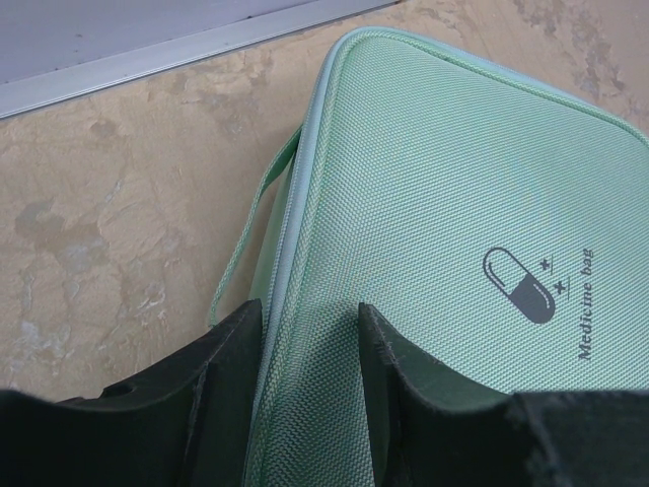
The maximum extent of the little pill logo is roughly four centimetres.
